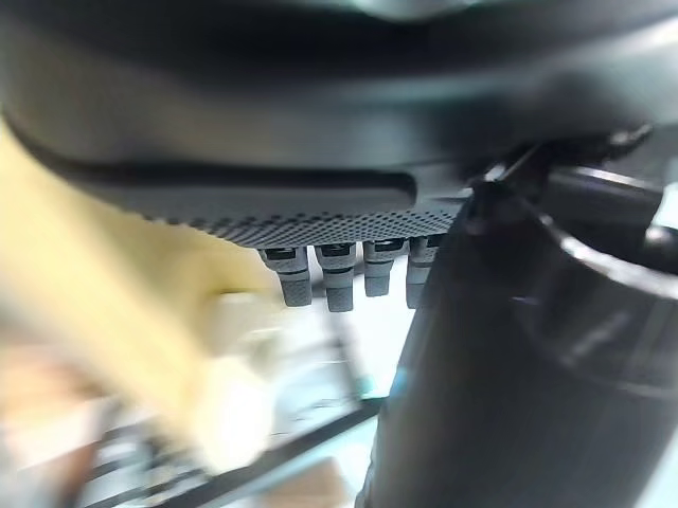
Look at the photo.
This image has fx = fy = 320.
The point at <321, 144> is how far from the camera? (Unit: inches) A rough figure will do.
around 2 inches
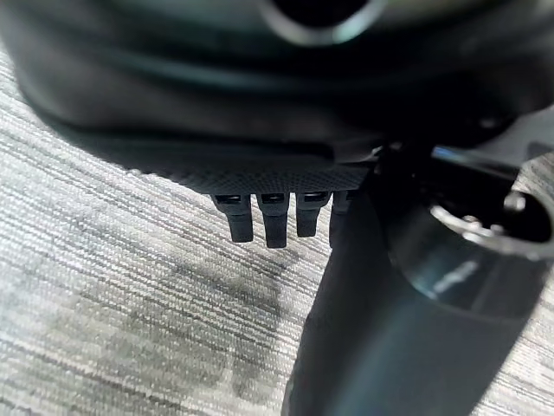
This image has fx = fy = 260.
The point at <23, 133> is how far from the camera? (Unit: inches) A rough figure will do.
around 8 inches
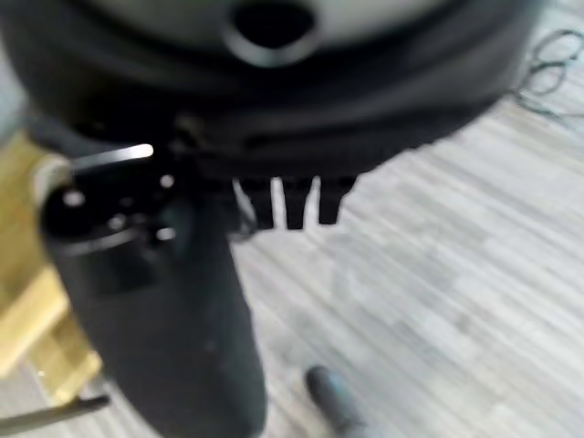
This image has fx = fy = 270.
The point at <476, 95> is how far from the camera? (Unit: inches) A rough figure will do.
around 2 inches
